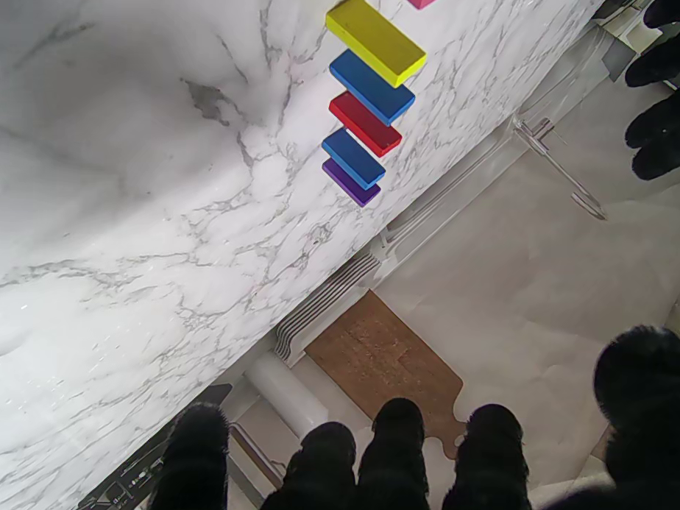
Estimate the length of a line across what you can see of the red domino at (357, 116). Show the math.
Physical size ≈ 4.5 cm
Endpoints: (336, 97), (392, 148)
Size in pixels = √((392 − 336)² + (148 − 97)²) = 76 px
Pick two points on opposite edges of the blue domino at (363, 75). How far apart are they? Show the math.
Physical size ≈ 4.5 cm
Endpoints: (340, 54), (403, 113)
Size in pixels = √((403 − 340)² + (113 − 54)²) = 86 px
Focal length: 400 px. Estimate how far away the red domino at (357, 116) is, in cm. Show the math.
Distance = focal length × physical size / size in pixels = 400 × 4.5 / 76 = 23.7 cm
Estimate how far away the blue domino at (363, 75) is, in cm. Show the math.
Distance = focal length × physical size / size in pixels = 400 × 4.5 / 86 = 20.9 cm
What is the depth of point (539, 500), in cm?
69.8
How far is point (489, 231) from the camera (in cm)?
83.9
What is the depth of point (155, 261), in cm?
21.9
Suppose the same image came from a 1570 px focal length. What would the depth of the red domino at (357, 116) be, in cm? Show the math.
Distance = focal length × physical size / size in pixels = 1570 × 4.5 / 76 = 93.0 cm
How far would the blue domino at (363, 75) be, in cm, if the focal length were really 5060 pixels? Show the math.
Distance = focal length × physical size / size in pixels = 5060 × 4.5 / 86 = 264.8 cm
